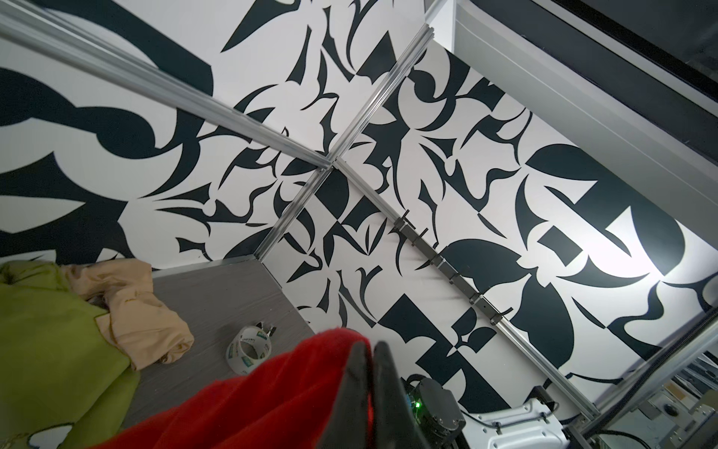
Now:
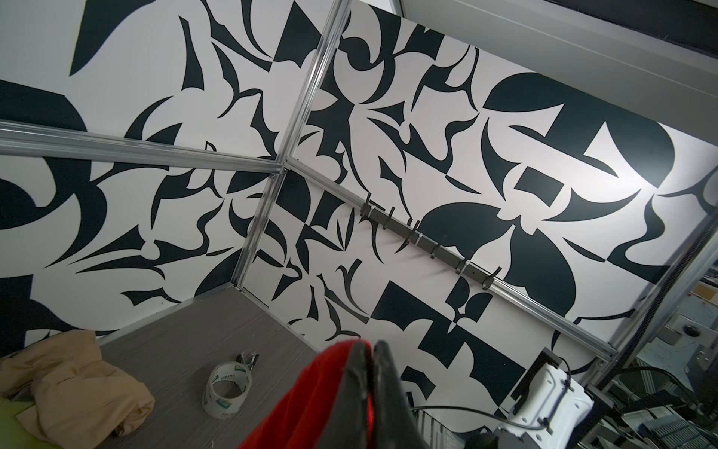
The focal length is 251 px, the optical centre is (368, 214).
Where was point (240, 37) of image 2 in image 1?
[340, 50]
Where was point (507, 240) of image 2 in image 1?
[521, 285]
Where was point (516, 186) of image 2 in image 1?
[539, 240]
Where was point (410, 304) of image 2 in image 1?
[418, 320]
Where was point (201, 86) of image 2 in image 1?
[299, 82]
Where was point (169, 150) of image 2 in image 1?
[257, 126]
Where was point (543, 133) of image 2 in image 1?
[574, 200]
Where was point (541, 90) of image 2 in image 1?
[580, 163]
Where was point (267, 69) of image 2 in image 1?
[349, 79]
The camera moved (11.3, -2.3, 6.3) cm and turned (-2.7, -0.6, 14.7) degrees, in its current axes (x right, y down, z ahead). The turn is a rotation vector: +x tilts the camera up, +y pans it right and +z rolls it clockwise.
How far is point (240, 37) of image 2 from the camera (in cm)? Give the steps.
In image 1: (340, 50)
Lens distortion: small, but non-square pixels can throw off triangulation
Depth by eye ≈ 52.4 cm
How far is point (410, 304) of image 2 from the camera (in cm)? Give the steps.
In image 1: (418, 320)
Lens distortion: small, but non-square pixels can throw off triangulation
Depth by eye ≈ 75.2 cm
